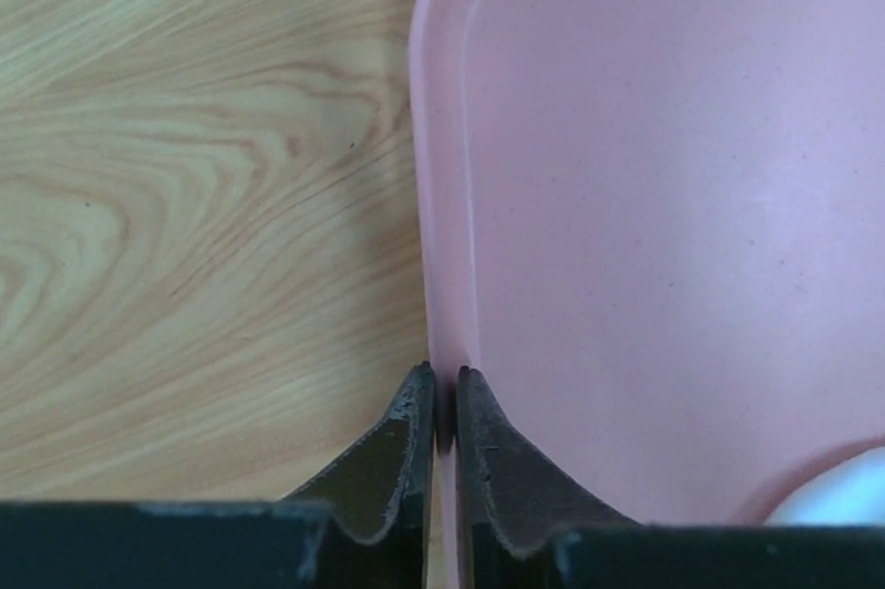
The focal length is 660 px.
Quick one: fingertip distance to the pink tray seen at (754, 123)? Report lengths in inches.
3.3 inches
